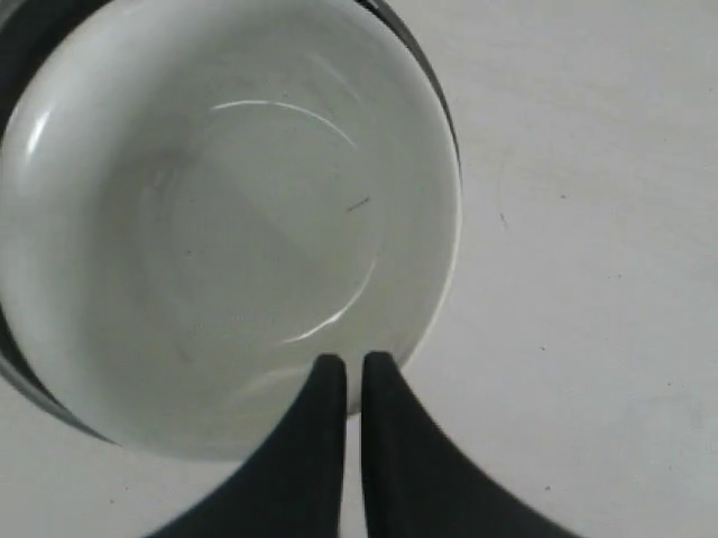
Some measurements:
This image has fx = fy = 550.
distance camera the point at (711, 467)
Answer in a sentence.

Its depth is about 23.6cm.

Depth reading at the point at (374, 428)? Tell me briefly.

Roughly 8.7cm.

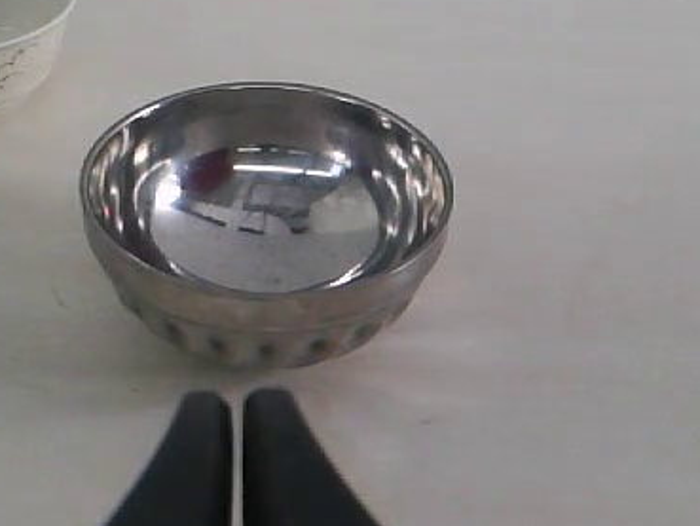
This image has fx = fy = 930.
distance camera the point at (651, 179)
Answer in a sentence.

Its depth is about 48.2cm.

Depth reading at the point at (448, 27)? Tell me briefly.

Roughly 60.5cm.

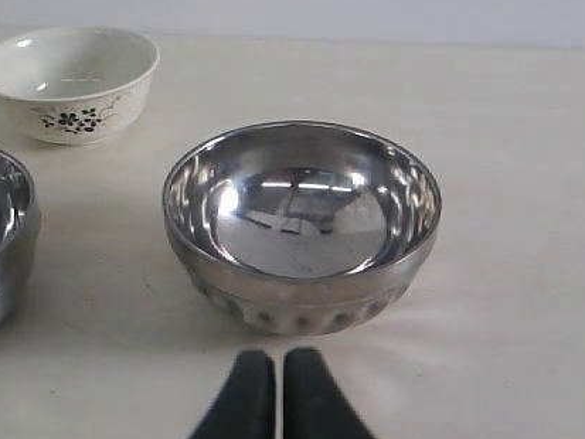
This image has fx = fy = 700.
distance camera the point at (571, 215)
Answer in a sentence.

Its depth is about 44.5cm.

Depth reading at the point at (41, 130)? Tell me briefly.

Roughly 48.2cm.

